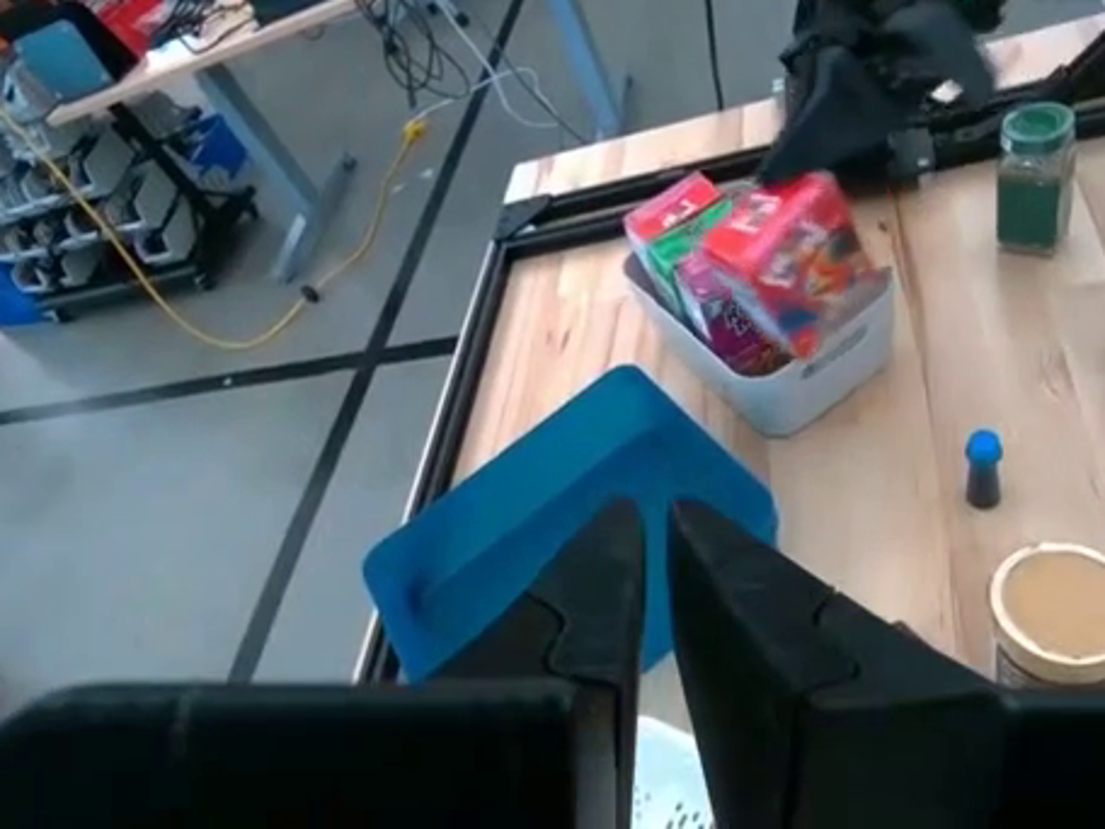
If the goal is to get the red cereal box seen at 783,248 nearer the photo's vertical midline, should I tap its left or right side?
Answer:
right
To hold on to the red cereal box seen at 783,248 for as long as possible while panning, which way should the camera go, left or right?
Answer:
right
